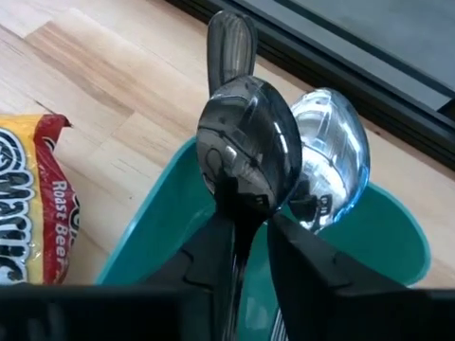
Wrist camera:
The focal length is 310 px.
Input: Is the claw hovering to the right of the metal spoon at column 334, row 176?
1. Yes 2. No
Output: 2. No
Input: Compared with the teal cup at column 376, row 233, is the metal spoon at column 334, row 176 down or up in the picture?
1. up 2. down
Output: 1. up
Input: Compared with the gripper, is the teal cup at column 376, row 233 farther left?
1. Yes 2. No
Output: 2. No
